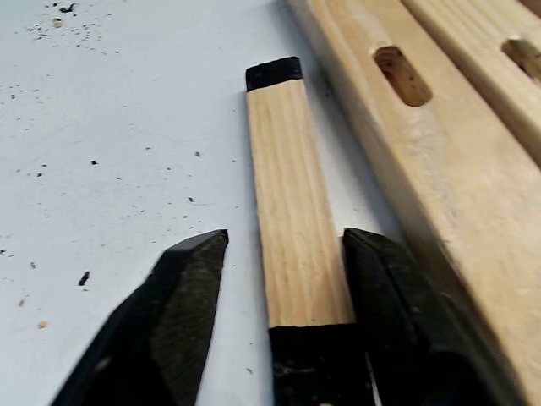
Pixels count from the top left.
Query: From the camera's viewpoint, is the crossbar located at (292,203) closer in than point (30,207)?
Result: Yep
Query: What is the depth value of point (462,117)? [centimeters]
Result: 8.7cm
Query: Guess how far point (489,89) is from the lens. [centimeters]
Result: 9.1cm
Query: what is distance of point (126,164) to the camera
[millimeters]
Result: 123mm
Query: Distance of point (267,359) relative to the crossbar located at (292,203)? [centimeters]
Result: 5.4cm
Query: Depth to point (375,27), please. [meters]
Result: 0.111m
